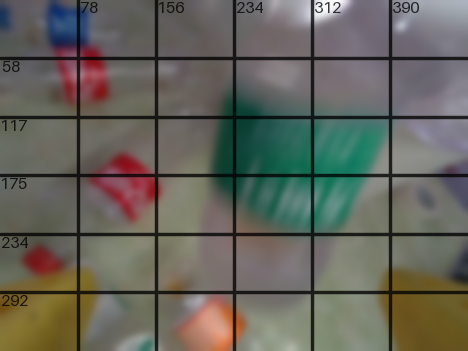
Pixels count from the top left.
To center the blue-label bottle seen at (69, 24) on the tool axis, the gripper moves 8.1 in to the left and 2.5 in up.
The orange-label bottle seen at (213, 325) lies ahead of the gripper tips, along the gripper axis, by 3.4 in.
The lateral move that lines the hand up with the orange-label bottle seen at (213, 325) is 0.8 in to the left.
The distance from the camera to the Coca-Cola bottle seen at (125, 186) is 10.8 in.
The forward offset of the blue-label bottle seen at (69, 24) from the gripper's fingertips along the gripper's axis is 12.4 in.
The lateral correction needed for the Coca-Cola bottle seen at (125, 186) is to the left.
